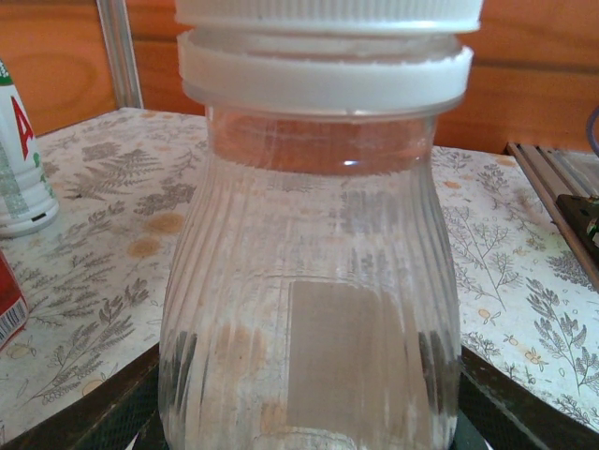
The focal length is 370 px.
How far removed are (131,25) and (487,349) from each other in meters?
0.780

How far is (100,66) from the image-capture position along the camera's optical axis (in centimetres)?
69.3

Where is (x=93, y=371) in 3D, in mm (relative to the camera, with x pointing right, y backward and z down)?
(-123, -215, 88)

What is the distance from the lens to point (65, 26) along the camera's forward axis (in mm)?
608

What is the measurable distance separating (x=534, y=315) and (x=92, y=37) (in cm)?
79.3

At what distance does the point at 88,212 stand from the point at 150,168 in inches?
4.65

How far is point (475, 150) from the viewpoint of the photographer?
0.629 m

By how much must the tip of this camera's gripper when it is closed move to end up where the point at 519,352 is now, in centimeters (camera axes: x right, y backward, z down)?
(14.4, -14.5, 5.3)

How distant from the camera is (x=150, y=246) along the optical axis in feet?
1.068

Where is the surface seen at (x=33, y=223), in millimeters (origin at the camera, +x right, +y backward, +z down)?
(-243, -328, 0)

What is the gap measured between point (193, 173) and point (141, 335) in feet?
0.854

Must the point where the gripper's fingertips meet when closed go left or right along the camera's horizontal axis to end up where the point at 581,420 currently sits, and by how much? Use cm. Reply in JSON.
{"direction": "right", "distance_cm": 15.6}

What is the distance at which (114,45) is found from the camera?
69.4 cm

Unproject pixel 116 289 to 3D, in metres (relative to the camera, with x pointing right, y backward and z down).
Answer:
(-0.140, -0.276, 0.049)

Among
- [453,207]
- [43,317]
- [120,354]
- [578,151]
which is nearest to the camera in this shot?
[120,354]

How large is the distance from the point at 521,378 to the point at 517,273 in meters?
0.116

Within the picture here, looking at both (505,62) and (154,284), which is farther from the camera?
(505,62)

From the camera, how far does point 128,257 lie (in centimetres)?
31.1

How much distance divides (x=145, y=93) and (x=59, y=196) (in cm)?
43.0

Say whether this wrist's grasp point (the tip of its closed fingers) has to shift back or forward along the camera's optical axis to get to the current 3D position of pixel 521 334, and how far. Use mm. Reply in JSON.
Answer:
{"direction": "forward", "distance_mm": 159}

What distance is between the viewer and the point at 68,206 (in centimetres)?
37.9

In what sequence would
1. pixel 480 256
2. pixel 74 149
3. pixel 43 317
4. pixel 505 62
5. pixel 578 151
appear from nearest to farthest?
pixel 43 317 → pixel 480 256 → pixel 74 149 → pixel 505 62 → pixel 578 151

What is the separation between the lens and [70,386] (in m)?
0.207

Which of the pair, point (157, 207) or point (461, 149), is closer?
point (157, 207)

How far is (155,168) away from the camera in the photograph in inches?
18.48

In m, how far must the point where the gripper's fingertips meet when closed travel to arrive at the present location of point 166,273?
0.228

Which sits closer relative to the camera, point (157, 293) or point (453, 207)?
point (157, 293)
